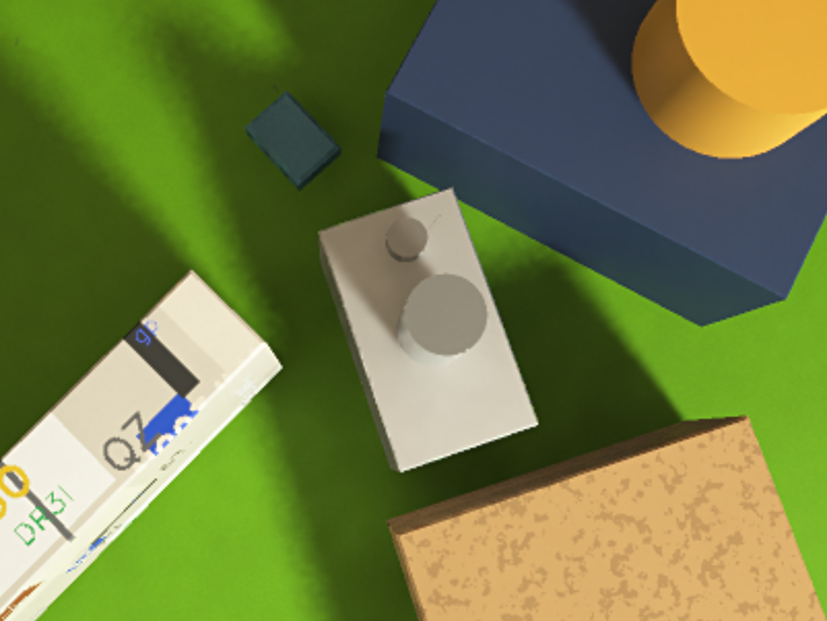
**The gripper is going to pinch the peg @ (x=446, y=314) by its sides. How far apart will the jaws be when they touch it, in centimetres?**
1.9

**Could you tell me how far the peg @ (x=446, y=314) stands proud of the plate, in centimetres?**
3.6

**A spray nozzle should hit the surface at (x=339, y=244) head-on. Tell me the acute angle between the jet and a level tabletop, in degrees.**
90

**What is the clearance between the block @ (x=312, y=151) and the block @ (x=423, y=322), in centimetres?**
2.3

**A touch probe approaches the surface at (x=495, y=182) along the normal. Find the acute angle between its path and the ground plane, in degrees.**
0

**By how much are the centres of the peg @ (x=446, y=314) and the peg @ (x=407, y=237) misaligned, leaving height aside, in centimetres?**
2.4

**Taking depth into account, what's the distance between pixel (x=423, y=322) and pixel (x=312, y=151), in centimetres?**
10.3

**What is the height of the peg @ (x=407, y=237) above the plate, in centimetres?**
0.9

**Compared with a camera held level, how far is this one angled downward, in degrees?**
82

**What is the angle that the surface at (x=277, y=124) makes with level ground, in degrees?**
0

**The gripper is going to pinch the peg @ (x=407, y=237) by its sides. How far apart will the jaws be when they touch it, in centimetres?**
1.0

